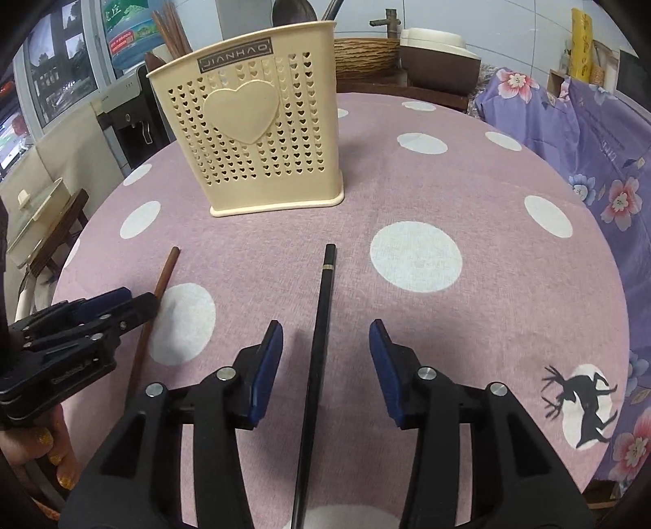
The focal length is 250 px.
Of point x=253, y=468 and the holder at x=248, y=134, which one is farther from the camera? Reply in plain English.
Comparing how far the holder at x=248, y=134 and point x=253, y=468 are from the camera, the farther is the holder at x=248, y=134.
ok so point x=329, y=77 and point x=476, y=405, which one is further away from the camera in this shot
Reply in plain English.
When point x=329, y=77 and point x=476, y=405 are compared by camera distance, the farther is point x=329, y=77.
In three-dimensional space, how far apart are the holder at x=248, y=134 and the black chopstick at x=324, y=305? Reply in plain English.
Measured point to point, the holder at x=248, y=134 and the black chopstick at x=324, y=305 are 135 mm apart.
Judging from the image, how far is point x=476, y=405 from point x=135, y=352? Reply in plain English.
From point x=476, y=405 to point x=135, y=352 it is 215 mm.
